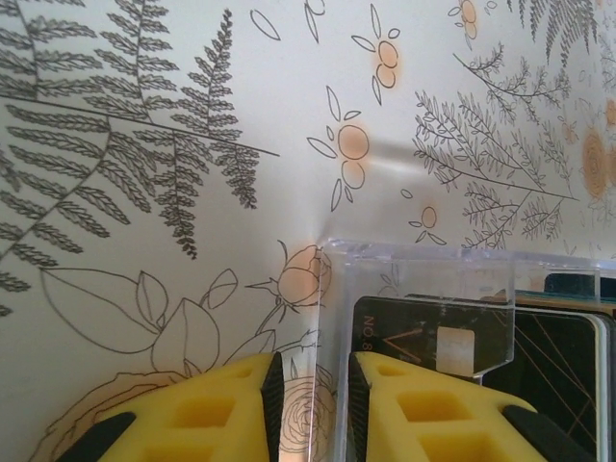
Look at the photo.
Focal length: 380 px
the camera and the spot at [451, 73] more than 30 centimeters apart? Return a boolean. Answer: false
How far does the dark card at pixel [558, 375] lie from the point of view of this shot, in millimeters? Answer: 85 millimeters
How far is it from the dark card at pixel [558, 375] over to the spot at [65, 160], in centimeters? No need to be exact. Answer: 12 centimeters
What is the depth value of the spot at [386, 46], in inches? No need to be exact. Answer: 5 inches
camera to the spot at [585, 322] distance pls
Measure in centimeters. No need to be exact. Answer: 8 centimeters
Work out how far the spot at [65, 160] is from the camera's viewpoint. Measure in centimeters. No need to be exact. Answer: 7 centimeters
